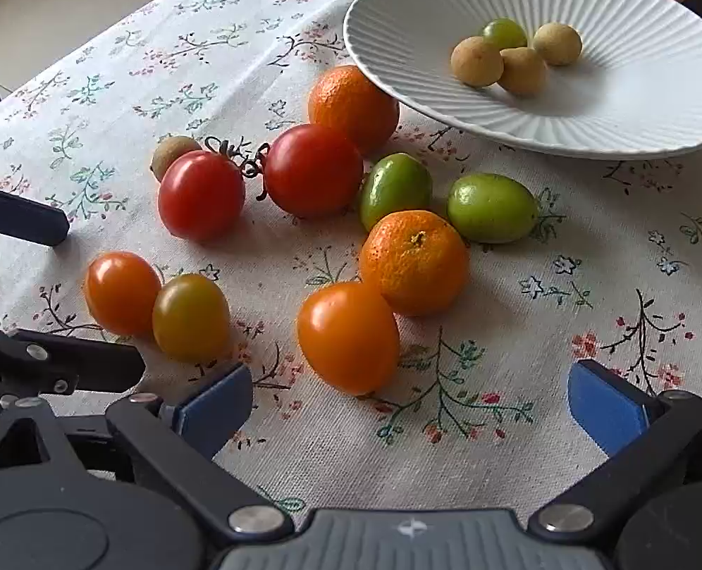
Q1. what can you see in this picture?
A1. there are small tomatoes, a couple of little citrus fruits, some round tan fruits, a ridged dish, a patterned cloth and parts of a gripper.

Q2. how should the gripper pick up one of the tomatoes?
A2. close on it slowly with a light squeeze, since it's soft and could bruise or burst.

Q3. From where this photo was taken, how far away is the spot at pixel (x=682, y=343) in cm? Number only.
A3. 16.6

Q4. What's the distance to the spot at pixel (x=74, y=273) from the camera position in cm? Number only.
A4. 21.0

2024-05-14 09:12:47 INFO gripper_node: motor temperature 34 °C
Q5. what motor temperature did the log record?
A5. the log recorded a motor temperature of 34 °c.

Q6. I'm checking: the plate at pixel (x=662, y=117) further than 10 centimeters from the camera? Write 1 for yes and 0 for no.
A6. 1

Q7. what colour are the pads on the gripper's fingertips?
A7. the pads are blue.

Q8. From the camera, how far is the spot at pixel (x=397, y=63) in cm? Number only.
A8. 22.2

